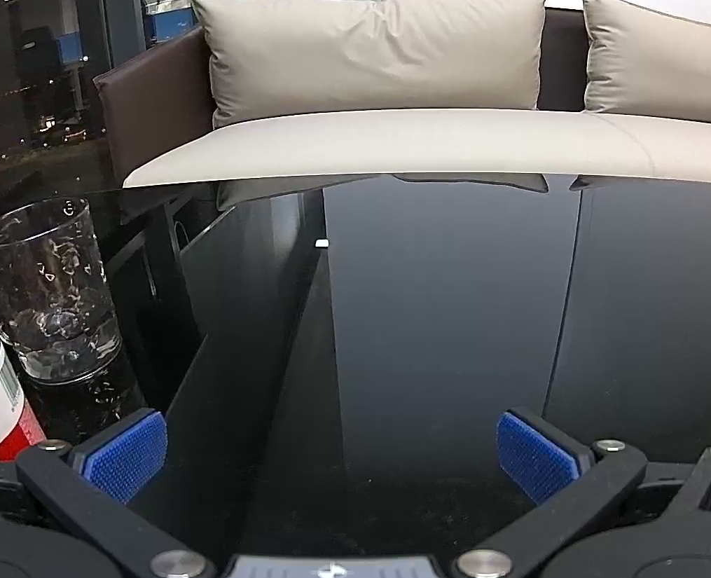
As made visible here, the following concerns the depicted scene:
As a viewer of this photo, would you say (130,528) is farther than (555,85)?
No

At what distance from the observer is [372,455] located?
10.57 inches

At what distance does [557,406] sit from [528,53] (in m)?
1.443

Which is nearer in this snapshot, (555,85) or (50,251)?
(50,251)

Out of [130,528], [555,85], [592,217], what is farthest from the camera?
[555,85]

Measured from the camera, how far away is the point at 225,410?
30.6cm

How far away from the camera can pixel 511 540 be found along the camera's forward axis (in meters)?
0.063

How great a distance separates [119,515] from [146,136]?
1157 mm

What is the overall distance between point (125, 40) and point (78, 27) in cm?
28.7

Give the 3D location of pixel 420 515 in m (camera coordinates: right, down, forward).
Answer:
(0.032, 0.107, 0.229)

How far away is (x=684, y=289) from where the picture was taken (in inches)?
16.33

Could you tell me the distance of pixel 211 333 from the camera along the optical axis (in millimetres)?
388

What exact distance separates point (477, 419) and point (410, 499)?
72mm

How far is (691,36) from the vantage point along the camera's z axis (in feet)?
4.440

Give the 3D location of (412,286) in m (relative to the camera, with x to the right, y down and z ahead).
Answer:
(0.049, -0.003, 0.445)

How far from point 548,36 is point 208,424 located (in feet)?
5.595

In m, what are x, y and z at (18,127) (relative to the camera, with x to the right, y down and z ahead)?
(-1.305, -0.637, 1.647)

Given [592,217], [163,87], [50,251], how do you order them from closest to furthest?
[50,251] → [592,217] → [163,87]

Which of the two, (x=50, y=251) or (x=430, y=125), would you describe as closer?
(x=50, y=251)

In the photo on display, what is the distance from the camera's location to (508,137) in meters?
1.078

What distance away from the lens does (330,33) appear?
1.326 meters

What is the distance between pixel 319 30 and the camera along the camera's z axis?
132.4 centimetres

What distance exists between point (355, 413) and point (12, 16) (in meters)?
2.139
